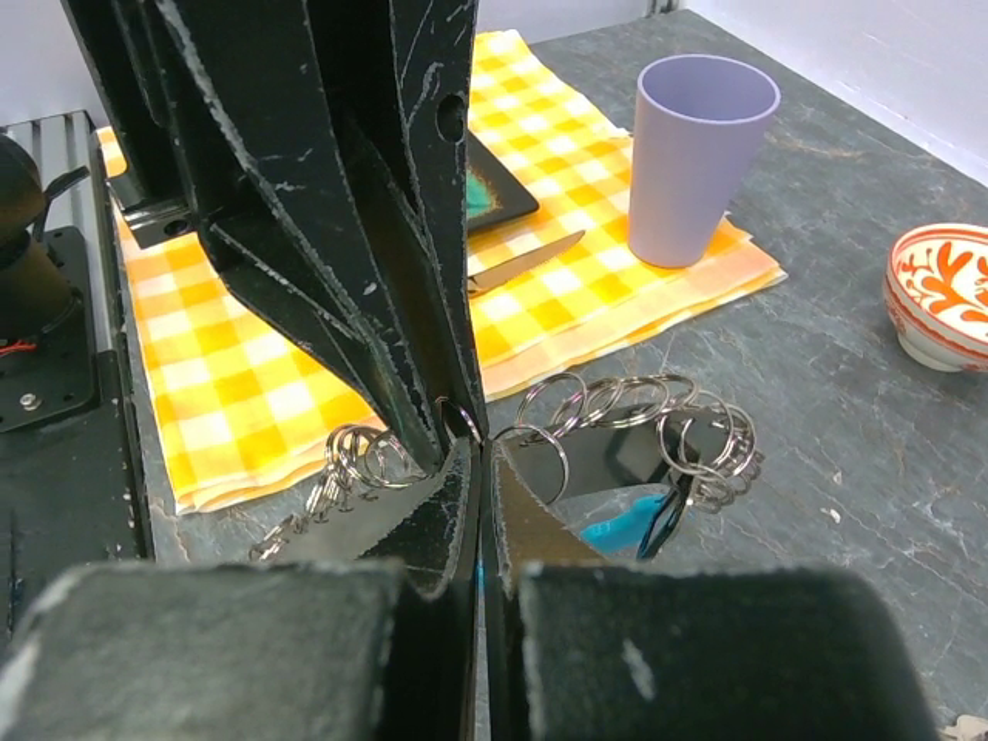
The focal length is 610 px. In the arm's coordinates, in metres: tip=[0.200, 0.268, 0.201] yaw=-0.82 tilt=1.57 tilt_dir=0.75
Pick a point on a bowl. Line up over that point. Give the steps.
Bowl: at (937, 261)
Spot straight below the gripper: (484, 662)
Offset right in the image ≈ 0.313 m
Offset up in the image ≈ 0.240 m
Image right, in the arm's axes = (cos(yaw), sin(yaw)) = (cos(-0.82), sin(-0.82)) = (0.682, -0.731)
Image up, in the arm's axes = (-sin(yaw), cos(yaw)) = (0.731, 0.682)
Move = offset right × image right + offset up × image up = 0.313 × (0.682, -0.731) + 0.240 × (0.731, 0.682) = (0.389, -0.065) m
New position = tip + move = (0.200, 0.268) + (0.389, -0.065) = (0.589, 0.203) m
Distance to move = √(0.389² + (-0.065)²) = 0.394 m
Lined up before moving (within 0.02 m)? 0.394 ≥ 0.02, so no
